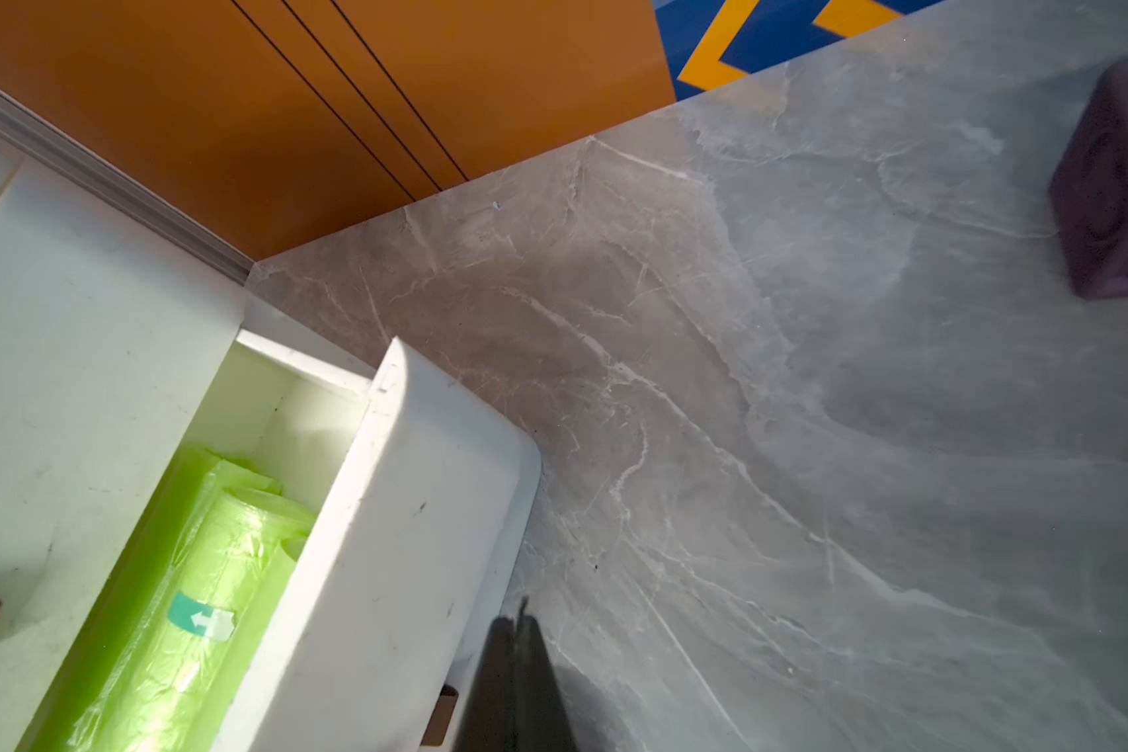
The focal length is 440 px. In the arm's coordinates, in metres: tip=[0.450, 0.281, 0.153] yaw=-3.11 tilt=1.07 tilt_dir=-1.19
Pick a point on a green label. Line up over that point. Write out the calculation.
Green label: at (205, 621)
Where the gripper would land: (675, 648)
Gap right in the picture: about -0.178 m
Gap up in the picture: about 0.008 m
Picture right, in the arm's axes = (cos(yaw), sin(yaw)) = (cos(-3.11), sin(-3.11)) = (-1.000, -0.032)
Picture up, in the arm's axes = (-sin(yaw), cos(yaw)) = (0.032, -1.000)
Move = gap right * picture right + gap up * picture up = -0.178 * (-1.000, -0.032) + 0.008 * (0.032, -1.000) = (0.178, -0.002) m
Target = tip + move = (0.450, 0.281) + (0.178, -0.002) = (0.628, 0.279) m
Distance to move = sqrt(0.178^2 + (-0.002)^2) = 0.178 m
Already lined up (within 0.02 m)? 0.178 >= 0.02, so no
